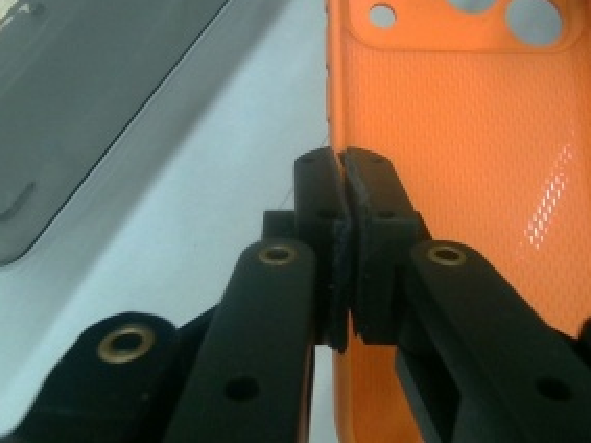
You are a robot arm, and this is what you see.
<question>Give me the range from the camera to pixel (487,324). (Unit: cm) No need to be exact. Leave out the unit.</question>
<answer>6</answer>
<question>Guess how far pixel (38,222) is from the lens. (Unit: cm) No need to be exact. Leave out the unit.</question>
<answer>20</answer>
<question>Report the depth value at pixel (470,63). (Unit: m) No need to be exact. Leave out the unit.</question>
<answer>0.14</answer>
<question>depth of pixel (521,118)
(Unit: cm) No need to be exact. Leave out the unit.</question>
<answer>13</answer>
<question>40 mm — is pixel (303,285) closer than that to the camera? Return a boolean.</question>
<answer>false</answer>
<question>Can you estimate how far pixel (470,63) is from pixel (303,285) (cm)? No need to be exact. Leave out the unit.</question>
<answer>10</answer>
